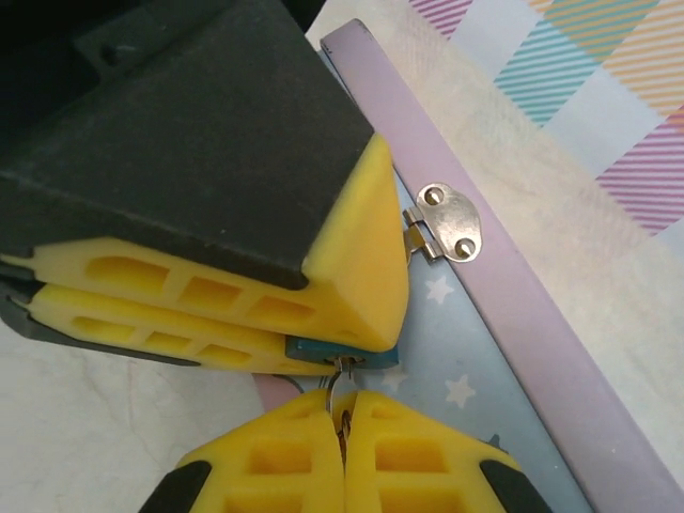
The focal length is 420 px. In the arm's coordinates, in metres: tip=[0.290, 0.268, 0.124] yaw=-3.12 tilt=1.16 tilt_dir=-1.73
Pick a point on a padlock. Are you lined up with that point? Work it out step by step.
Padlock: pixel (322, 346)
Where the gripper would land if lowered vertically: (239, 496)
Error right in the picture ~ -0.010 m, ignoring height (the point only appears right of the landing spot because of the viewpoint)
Error up in the picture ~ 0.009 m
Picture right, in the arm's axes = (cos(yaw), sin(yaw)) = (cos(-3.12), sin(-3.12)) = (-1.000, -0.022)
Picture up, in the arm's axes = (-sin(yaw), cos(yaw)) = (0.022, -1.000)
Move = error right * picture right + error up * picture up = -0.010 * (-1.000, -0.022) + 0.009 * (0.022, -1.000) = (0.010, -0.009) m
Goal = tip + move = (0.290, 0.268) + (0.010, -0.009) = (0.300, 0.259) m
Length of the move = sqrt(0.010**2 + (-0.009)**2) = 0.013 m
Lined up (within 0.02 m)? 0.013 < 0.02, so yes
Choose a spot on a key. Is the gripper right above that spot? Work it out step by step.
Key: pixel (340, 376)
Where the gripper would land if lowered vertically: (239, 496)
Error right in the picture ~ -0.002 m
Error up in the picture ~ 0.007 m
Picture right, in the arm's axes = (cos(yaw), sin(yaw)) = (cos(-3.12), sin(-3.12)) = (-1.000, -0.022)
Picture up, in the arm's axes = (-sin(yaw), cos(yaw)) = (0.022, -1.000)
Move = error right * picture right + error up * picture up = -0.002 * (-1.000, -0.022) + 0.007 * (0.022, -1.000) = (0.002, -0.007) m
Goal = tip + move = (0.290, 0.268) + (0.002, -0.007) = (0.292, 0.261) m
Length of the move = sqrt(0.002**2 + (-0.007)**2) = 0.007 m
Lined up (within 0.02 m)? 0.007 < 0.02, so yes
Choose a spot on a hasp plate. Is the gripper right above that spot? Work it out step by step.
Hasp plate: pixel (449, 223)
Where the gripper would land if lowered vertically: (239, 496)
Error right in the picture ~ 0.019 m
Error up in the picture ~ 0.043 m
Picture right, in the arm's axes = (cos(yaw), sin(yaw)) = (cos(-3.12), sin(-3.12)) = (-1.000, -0.022)
Picture up, in the arm's axes = (-sin(yaw), cos(yaw)) = (0.022, -1.000)
Move = error right * picture right + error up * picture up = 0.019 * (-1.000, -0.022) + 0.043 * (0.022, -1.000) = (-0.018, -0.043) m
Goal = tip + move = (0.290, 0.268) + (-0.018, -0.043) = (0.272, 0.225) m
Length of the move = sqrt((-0.018)**2 + (-0.043)**2) = 0.047 m
Lined up (within 0.02 m)? 0.047 >= 0.02, so no
